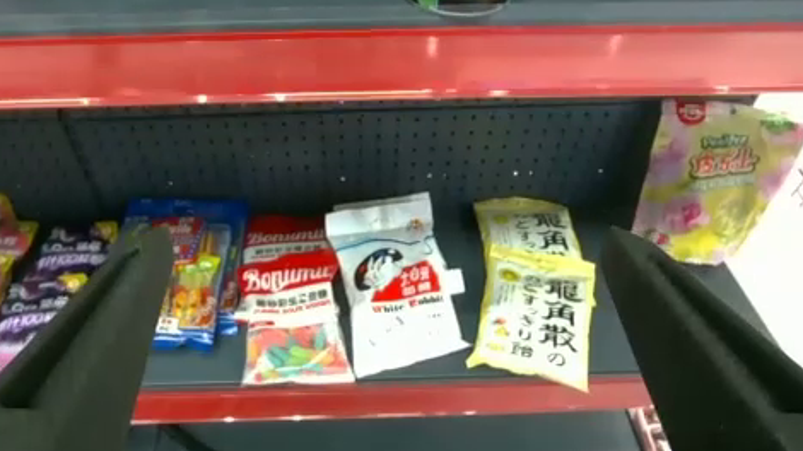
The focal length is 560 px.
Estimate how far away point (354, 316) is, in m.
0.67
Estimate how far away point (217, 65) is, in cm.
33.1
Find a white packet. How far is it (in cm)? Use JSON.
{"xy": [385, 282], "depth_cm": 68.3}
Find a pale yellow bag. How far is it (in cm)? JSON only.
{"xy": [721, 173], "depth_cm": 69.1}
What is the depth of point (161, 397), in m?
0.64
